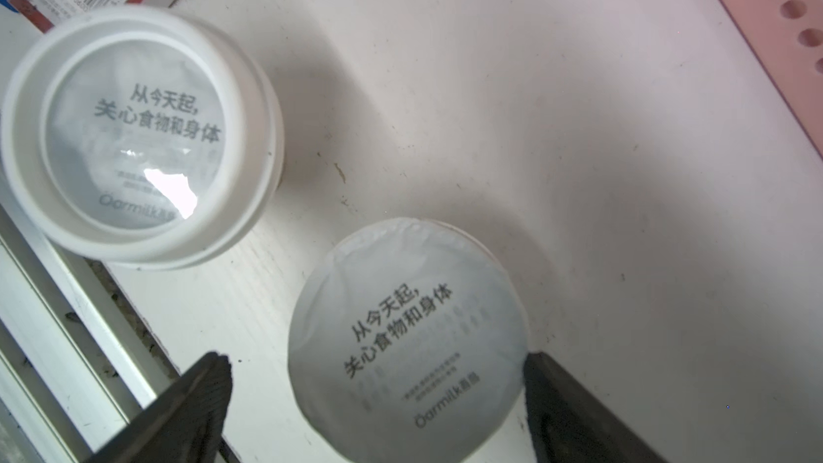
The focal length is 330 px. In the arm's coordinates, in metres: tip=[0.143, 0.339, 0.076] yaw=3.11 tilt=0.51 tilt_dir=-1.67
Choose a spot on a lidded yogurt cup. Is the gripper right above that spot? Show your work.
Lidded yogurt cup: pixel (138, 133)
Where the gripper would land: (365, 299)
Gap right in the picture: about -0.070 m
Gap up in the picture: about 0.064 m
Picture right, in the arm's axes = (cos(yaw), sin(yaw)) = (cos(3.11), sin(3.11)) = (-1.000, 0.032)
Picture up, in the arm's axes = (-sin(yaw), cos(yaw)) = (-0.032, -1.000)
Move = gap right * picture right + gap up * picture up = -0.070 * (-1.000, 0.032) + 0.064 * (-0.032, -1.000) = (0.068, -0.066) m
Goal = tip + move = (0.143, 0.339) + (0.068, -0.066) = (0.211, 0.273) m
Length of the move = sqrt(0.068^2 + (-0.066)^2) = 0.095 m
Lined up (within 0.02 m)? 0.095 >= 0.02, so no
